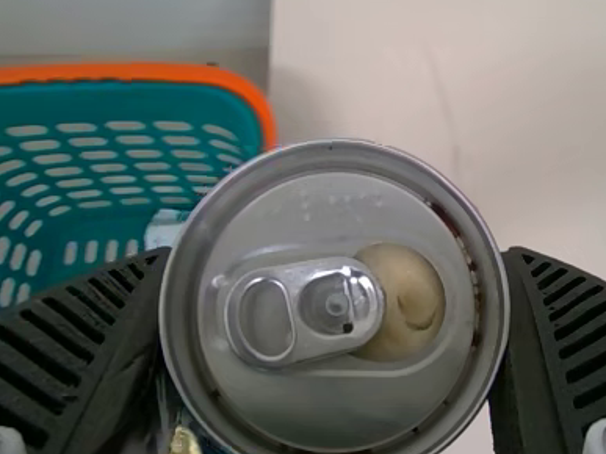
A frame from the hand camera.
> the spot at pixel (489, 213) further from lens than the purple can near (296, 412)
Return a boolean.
true
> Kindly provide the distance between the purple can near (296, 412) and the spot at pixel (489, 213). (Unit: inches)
12.0in
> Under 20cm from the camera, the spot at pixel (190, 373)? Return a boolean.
true
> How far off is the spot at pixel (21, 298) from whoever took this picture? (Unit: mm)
520mm
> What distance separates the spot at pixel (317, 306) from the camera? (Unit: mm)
100mm
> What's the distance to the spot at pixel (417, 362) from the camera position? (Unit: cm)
10.0cm
